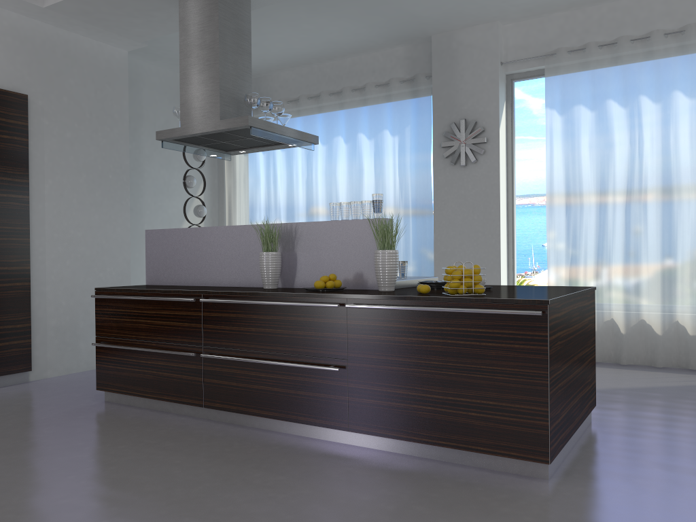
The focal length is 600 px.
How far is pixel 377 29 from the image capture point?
6.47 metres

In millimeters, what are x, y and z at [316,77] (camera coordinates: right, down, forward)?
(-400, -2321, 7637)

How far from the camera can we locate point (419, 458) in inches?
124

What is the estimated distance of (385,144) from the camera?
7.09 metres

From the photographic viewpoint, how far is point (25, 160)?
17.1 feet

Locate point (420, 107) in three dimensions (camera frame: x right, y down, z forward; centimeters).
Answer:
(81, -172, 678)

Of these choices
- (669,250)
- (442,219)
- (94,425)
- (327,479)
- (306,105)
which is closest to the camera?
(327,479)

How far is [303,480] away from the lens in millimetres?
2870

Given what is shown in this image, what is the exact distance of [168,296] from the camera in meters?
4.07

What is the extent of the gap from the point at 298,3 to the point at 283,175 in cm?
245

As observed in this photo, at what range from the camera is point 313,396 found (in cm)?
346

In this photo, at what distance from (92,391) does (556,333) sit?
146 inches

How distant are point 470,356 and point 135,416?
2387mm

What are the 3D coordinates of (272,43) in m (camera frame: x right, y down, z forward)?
(-0.86, -2.47, 6.87)

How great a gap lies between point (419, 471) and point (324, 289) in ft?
3.87

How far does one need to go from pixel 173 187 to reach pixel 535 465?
6189 millimetres

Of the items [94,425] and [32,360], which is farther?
[32,360]

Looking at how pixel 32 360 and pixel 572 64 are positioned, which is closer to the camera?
pixel 32 360

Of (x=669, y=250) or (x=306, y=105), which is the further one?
(x=306, y=105)

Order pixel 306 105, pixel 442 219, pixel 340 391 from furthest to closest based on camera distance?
pixel 306 105, pixel 442 219, pixel 340 391

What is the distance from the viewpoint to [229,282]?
4.42 m

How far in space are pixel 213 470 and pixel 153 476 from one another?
29cm

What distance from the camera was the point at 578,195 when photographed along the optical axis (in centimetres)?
596
